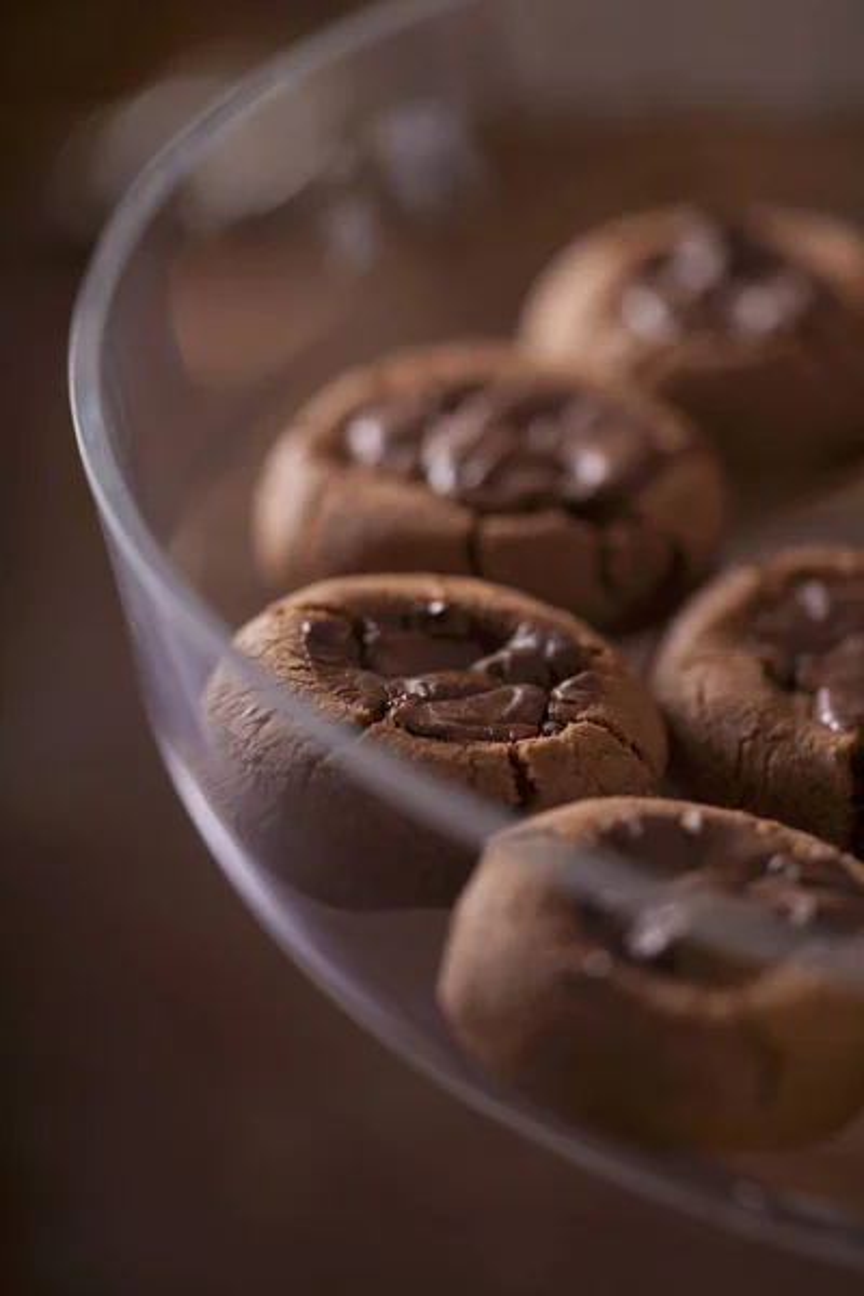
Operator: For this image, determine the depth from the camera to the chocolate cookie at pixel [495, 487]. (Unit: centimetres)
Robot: 29.0
